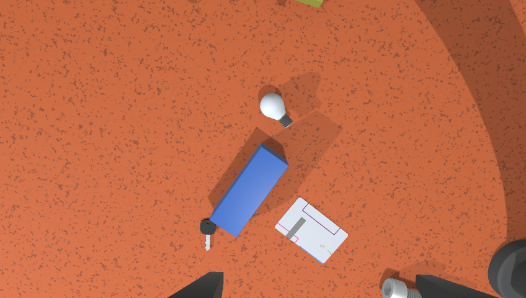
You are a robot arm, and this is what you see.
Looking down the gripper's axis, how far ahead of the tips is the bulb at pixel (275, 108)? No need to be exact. Around 10 inches to go.
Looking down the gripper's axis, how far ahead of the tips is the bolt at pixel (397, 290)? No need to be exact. Around 10 inches to go.
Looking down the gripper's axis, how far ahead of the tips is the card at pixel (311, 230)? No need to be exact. Around 11 inches to go.
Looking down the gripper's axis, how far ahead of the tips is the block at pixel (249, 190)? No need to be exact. Around 9 inches to go.
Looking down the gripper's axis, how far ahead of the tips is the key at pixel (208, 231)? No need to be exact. Around 11 inches to go.
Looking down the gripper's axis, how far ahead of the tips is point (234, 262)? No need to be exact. Around 11 inches to go.
